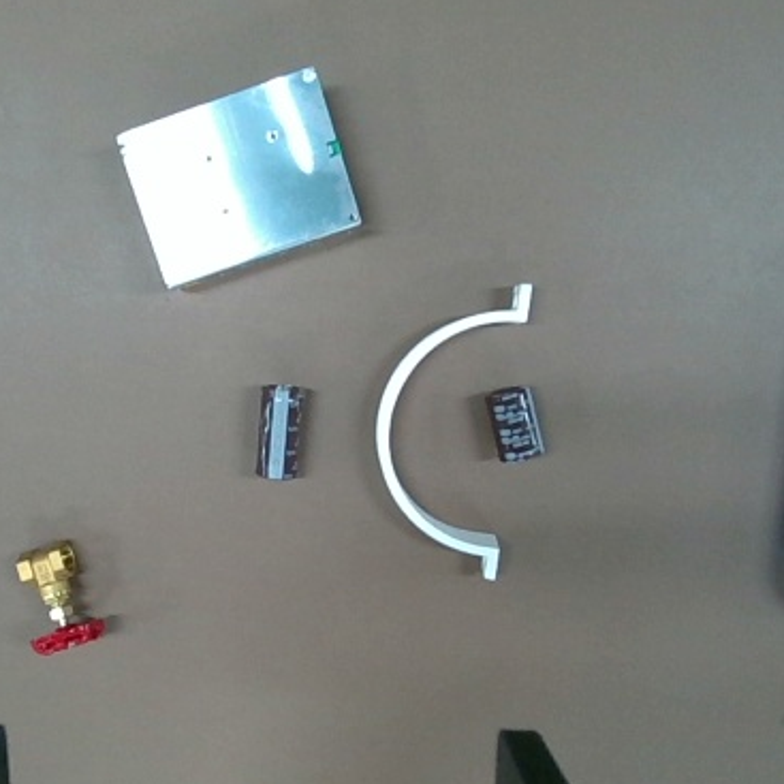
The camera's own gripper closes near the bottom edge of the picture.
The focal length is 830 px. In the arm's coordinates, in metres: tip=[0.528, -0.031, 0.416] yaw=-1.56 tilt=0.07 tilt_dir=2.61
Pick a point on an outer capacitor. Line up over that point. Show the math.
Outer capacitor: pixel (280, 400)
Spot straight below the gripper: (309, 463)
Offset right in the image ≈ -0.017 m
Offset up in the image ≈ 0.047 m
Image right, in the arm's axes = (cos(yaw), sin(yaw)) = (cos(-1.56), sin(-1.56)) = (0.011, -1.000)
Image up, in the arm's axes = (-sin(yaw), cos(yaw)) = (1.000, 0.011)
Move = offset right · image right + offset up · image up = -0.017 · (0.011, -1.000) + 0.047 · (1.000, 0.011) = (0.047, 0.018) m
Target = tip + move = (0.528, -0.031) + (0.047, 0.018) = (0.575, -0.013) m
Length of the move = √(0.047² + 0.018²) = 0.050 m
Lined up before moving (within 0.02 m)? 0.050 ≥ 0.02, so no
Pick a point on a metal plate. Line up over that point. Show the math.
Metal plate: pixel (238, 176)
Spot straight below the gripper: (309, 463)
Offset right in the image ≈ -0.040 m
Offset up in the image ≈ 0.188 m
Image right, in the arm's axes = (cos(yaw), sin(yaw)) = (cos(-1.56), sin(-1.56)) = (0.011, -1.000)
Image up, in the arm's axes = (-sin(yaw), cos(yaw)) = (1.000, 0.011)
Move = offset right · image right + offset up · image up = -0.040 · (0.011, -1.000) + 0.188 · (1.000, 0.011) = (0.188, 0.042) m
Target = tip + move = (0.528, -0.031) + (0.188, 0.042) = (0.716, 0.011) m
Length of the move = √(0.188² + 0.042²) = 0.193 m
Lined up before moving (within 0.02 m)? 0.193 ≥ 0.02, so no
